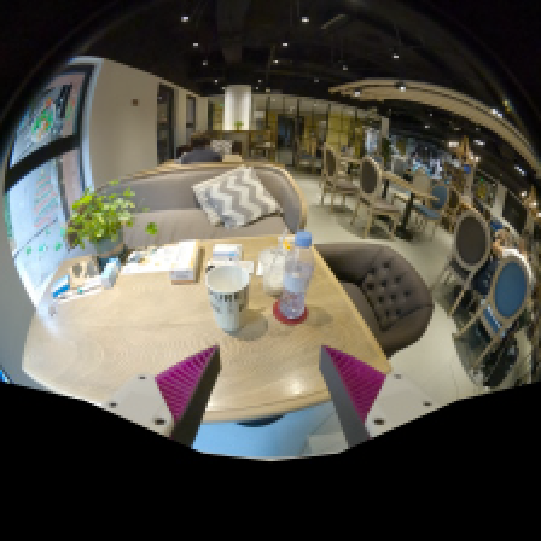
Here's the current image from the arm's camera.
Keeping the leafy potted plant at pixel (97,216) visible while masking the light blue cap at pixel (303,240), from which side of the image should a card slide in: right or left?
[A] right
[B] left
[A] right
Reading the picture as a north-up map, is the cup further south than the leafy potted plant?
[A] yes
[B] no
[A] yes
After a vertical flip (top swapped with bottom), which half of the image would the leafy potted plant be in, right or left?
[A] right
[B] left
[B] left
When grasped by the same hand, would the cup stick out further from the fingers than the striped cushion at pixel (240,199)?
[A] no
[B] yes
[A] no
